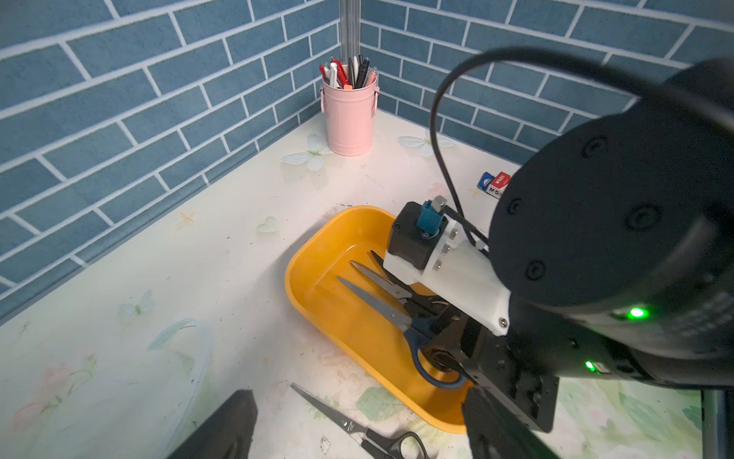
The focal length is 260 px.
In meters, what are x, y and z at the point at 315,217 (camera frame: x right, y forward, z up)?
(-0.071, 0.416, 0.040)

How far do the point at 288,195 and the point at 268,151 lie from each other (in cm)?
13.1

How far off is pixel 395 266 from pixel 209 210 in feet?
1.21

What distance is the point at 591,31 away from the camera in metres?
0.38

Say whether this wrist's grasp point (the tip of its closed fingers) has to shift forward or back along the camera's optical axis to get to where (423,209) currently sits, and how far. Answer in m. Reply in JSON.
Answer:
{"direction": "forward", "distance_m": 0.070}

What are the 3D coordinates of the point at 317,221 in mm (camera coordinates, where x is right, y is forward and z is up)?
(-68, 412, 34)

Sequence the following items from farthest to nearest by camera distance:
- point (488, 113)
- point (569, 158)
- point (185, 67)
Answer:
point (488, 113)
point (185, 67)
point (569, 158)

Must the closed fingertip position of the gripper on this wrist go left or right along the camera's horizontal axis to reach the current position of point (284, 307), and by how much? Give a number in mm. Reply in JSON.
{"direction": "left", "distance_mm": 96}

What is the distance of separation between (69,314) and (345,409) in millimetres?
366

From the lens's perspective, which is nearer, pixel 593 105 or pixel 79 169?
pixel 79 169

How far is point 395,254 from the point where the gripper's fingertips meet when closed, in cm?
9.8

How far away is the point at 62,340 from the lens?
0.31 m

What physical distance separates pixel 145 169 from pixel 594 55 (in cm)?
70.8

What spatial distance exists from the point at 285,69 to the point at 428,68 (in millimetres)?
293

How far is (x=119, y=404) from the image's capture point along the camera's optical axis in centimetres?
27.2

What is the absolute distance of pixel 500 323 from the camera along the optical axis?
16.2 centimetres

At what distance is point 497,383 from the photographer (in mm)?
153

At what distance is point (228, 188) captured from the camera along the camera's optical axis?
0.45 metres

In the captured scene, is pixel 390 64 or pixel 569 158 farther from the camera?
pixel 390 64

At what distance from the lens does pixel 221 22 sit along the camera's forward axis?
0.40 m

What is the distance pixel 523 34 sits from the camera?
41.9 centimetres

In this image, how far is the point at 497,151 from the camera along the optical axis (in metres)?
0.56

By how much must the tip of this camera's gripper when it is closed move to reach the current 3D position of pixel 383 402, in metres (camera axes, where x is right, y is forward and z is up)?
(0.026, 0.180, -0.108)

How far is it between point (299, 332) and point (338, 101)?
0.35m

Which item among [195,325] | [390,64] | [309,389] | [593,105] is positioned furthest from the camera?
[390,64]

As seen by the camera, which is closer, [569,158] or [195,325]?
[569,158]

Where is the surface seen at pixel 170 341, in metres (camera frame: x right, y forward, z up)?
(-0.226, 0.308, -0.109)
